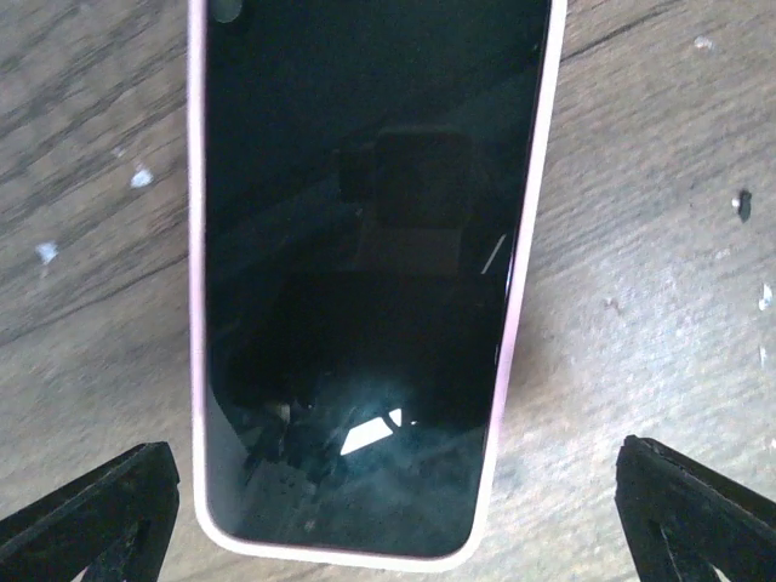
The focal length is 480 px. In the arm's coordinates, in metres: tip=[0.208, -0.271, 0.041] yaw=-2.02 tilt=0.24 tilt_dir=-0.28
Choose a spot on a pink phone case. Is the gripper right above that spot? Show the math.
Pink phone case: at (220, 451)
Going straight down, the gripper lands at: (399, 416)
Gap right in the picture: about -0.047 m
Gap up in the picture: about -0.009 m
Picture right, in the arm's axes = (cos(yaw), sin(yaw)) = (cos(-2.02), sin(-2.02)) = (-0.434, -0.901)
Picture up, in the arm's axes = (-sin(yaw), cos(yaw)) = (0.901, -0.434)
Move = gap right * picture right + gap up * picture up = -0.047 * (-0.434, -0.901) + (-0.009) * (0.901, -0.434) = (0.012, 0.046) m
New position = tip + move = (0.208, -0.271) + (0.012, 0.046) = (0.220, -0.225) m
Length of the move = sqrt(0.012^2 + 0.046^2) = 0.048 m
Lined up (within 0.02 m)? 0.048 >= 0.02, so no
